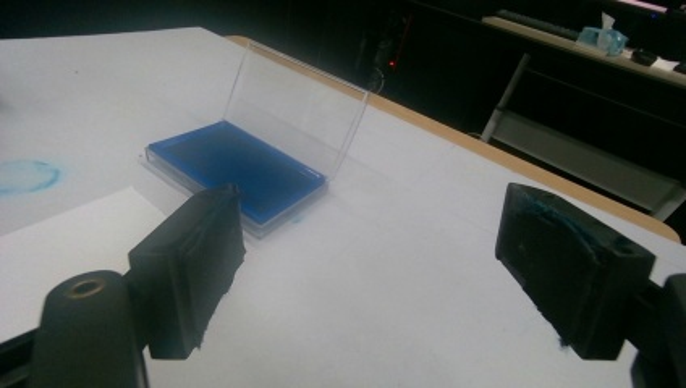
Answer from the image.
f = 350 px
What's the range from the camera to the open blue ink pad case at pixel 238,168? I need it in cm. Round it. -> 30
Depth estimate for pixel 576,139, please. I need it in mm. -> 1525
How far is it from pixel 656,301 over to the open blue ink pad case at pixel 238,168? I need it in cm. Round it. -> 28
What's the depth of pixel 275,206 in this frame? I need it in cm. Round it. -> 27
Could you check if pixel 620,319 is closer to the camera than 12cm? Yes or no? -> yes
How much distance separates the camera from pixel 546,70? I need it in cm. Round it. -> 149
